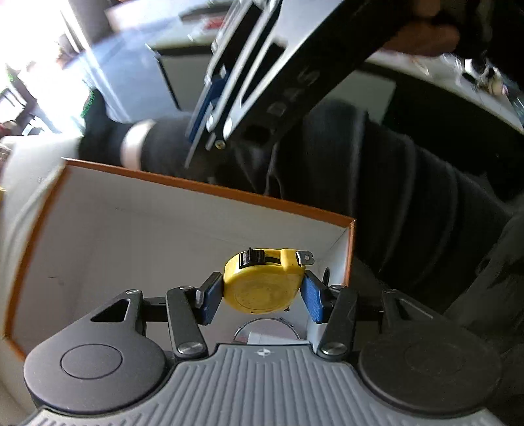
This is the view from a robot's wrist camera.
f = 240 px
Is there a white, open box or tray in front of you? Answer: Yes, there is.
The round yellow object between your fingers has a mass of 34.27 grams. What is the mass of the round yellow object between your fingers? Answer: Its mass is 34.27 grams.
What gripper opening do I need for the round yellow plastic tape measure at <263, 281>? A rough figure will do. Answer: About 4 cm.
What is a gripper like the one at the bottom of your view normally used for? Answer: Grasping and holding objects.
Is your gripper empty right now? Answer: No, it is holding a round yellow object.
